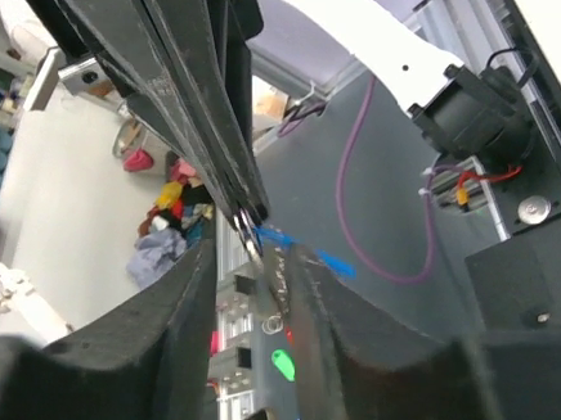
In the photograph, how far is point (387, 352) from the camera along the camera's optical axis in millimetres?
41

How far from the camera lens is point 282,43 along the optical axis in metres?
0.77

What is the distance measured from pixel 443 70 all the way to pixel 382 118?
268 mm

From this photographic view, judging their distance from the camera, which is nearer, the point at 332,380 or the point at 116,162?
the point at 332,380

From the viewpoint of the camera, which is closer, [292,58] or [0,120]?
[292,58]

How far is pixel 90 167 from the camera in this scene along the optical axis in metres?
2.62

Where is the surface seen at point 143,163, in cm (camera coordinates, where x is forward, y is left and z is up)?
(272.2, 74.6, 25.4)

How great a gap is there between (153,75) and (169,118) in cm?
1.2

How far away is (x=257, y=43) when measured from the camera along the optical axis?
769 mm

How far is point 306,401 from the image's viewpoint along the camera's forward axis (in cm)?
10.0

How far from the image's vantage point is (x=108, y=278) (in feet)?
7.90

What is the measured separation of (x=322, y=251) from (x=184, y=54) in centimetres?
62.4

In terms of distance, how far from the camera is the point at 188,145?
13.9 centimetres

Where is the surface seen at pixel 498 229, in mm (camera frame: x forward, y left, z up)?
(544, -230, -20)

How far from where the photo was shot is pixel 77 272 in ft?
7.58

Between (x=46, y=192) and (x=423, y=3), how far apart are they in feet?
6.99

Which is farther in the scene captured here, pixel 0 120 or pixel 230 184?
pixel 0 120
